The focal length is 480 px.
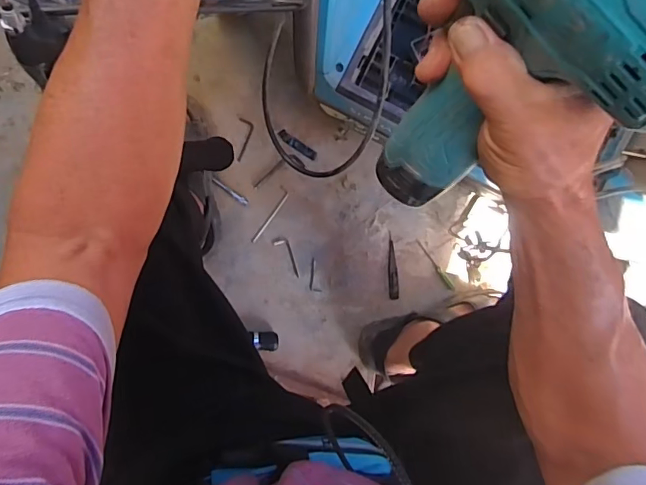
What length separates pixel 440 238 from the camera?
903 mm

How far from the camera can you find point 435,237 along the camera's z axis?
0.903m

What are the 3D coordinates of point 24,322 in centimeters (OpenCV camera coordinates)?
(-14.6, 3.9, 22.1)

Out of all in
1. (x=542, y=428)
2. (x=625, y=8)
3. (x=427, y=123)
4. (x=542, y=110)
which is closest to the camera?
(x=625, y=8)

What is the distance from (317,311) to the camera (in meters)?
0.890

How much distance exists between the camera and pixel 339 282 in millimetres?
888

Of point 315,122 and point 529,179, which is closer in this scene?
point 529,179

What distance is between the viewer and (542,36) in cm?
20.6

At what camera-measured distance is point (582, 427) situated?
0.350 m

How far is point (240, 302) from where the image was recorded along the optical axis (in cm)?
87.7

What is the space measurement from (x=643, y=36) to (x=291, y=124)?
2.259ft

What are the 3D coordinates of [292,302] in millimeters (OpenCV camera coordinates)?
(-58, 109, 884)

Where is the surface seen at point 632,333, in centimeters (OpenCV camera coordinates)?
(19.4, 5.6, 33.1)

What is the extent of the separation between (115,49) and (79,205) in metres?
0.090

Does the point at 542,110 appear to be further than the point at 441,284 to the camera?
No

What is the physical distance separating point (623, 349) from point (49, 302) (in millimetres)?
340

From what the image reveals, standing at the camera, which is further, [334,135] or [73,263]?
[334,135]

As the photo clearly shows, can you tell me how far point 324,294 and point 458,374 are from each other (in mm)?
377

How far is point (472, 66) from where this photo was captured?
222mm

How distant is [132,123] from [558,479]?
386 mm

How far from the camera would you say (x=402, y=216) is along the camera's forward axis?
89.1 cm

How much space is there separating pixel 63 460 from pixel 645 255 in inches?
40.82

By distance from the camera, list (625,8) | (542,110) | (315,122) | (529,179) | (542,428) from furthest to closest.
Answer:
1. (315,122)
2. (542,428)
3. (529,179)
4. (542,110)
5. (625,8)
